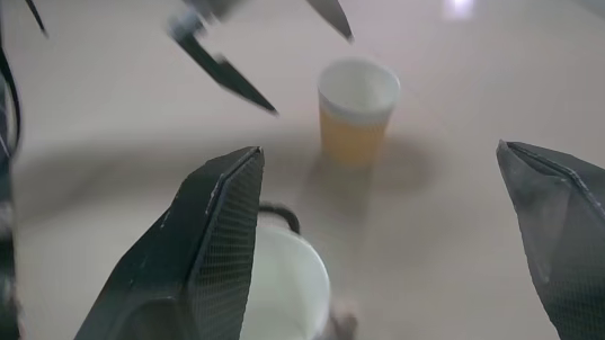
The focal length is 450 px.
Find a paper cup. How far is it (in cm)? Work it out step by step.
Position in the image: (358, 90)
Opposite edges: (333, 158), (368, 61)
Size in pixels = √((368 − 333)² + (158 − 61)²) = 103 px
Real size ≈ 9.3 cm
Depth = focal length × real size ÷ size in pixels = 450 × 9.3 ÷ 103 = 40.6 cm
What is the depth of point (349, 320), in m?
0.31
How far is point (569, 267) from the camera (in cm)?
7.4
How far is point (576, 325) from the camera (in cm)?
7.3
